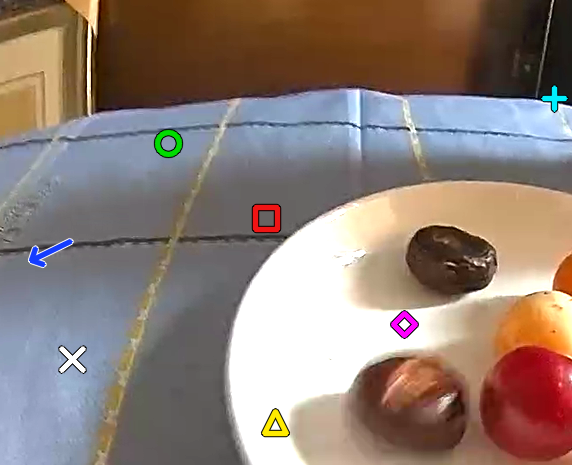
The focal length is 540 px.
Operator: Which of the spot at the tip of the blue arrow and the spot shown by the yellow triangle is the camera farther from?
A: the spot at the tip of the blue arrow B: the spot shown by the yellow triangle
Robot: A
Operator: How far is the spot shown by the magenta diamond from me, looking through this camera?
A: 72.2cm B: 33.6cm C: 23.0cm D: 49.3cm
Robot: C
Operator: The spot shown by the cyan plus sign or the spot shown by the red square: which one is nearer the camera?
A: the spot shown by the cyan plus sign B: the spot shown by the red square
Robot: B
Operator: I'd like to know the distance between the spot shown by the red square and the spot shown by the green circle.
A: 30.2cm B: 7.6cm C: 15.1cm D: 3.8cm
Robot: C
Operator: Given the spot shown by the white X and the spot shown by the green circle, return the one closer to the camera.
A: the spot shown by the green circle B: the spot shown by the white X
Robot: B
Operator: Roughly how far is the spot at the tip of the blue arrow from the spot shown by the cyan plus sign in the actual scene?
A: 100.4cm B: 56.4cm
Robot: A
